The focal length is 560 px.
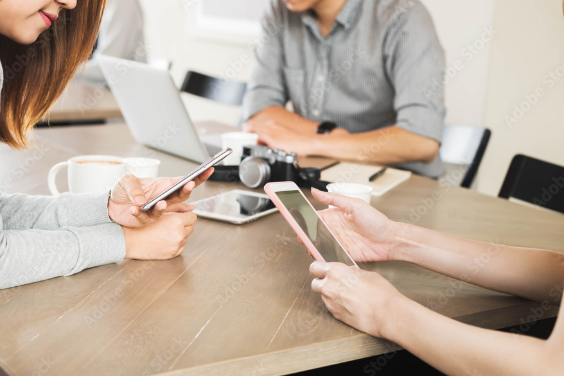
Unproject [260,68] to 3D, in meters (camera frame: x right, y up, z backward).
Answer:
(-0.08, 0.44, -2.06)

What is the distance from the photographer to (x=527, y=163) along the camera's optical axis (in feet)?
4.84

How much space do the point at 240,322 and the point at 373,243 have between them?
313 millimetres

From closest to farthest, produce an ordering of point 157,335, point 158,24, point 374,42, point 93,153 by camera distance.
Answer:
point 157,335 → point 93,153 → point 374,42 → point 158,24

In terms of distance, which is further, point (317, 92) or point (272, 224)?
point (317, 92)

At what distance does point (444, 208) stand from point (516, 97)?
1.57m

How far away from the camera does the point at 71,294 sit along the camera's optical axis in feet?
2.49

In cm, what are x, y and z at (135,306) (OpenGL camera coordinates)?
(-19, -15, -73)

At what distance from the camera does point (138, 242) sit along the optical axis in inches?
34.4

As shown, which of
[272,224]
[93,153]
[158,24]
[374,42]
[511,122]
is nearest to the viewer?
[272,224]

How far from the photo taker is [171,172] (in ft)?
4.61

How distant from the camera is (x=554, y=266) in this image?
835 millimetres

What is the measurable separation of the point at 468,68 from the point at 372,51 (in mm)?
921

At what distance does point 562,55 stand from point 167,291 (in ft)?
7.66

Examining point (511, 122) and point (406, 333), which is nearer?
point (406, 333)

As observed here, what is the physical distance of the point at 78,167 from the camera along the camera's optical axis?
1.08 meters

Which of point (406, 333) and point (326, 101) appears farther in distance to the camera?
point (326, 101)

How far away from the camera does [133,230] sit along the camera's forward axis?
89 cm

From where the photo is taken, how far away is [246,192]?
124cm

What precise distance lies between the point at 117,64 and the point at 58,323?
3.27 feet

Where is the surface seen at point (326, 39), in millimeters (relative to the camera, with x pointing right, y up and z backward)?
(155, 525, -1968)

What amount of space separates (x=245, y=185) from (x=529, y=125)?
181 centimetres

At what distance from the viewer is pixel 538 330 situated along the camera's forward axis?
0.92 metres
